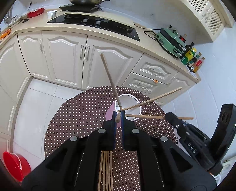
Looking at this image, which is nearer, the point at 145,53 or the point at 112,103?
the point at 112,103

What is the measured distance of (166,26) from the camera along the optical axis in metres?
0.794

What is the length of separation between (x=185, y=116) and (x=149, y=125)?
0.882 m

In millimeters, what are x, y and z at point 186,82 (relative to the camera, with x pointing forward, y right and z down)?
(816, 766, -89)

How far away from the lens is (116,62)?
26.73 inches

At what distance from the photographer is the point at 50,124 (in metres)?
0.221

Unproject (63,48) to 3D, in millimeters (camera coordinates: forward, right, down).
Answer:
(542, -421, -323)

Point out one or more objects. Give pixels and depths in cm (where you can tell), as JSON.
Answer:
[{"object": "wooden chopstick", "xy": [111, 82]}, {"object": "round dotted table", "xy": [82, 112], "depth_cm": 28.9}, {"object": "pink cup", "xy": [128, 105]}, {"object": "red basin", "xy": [14, 166]}, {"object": "black hob", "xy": [95, 23], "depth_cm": 49.7}]

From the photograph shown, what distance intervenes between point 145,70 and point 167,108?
0.838 m

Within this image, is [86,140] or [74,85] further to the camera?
[74,85]

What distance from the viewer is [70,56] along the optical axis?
61.4 centimetres

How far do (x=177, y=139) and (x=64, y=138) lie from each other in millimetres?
1010

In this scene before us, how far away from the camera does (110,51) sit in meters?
0.595

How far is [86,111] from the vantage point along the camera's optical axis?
0.969 feet

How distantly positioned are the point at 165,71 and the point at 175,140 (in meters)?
0.576

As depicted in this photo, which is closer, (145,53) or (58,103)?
(145,53)

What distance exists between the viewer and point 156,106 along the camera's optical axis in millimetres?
422

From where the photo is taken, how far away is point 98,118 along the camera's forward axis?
29.8 cm
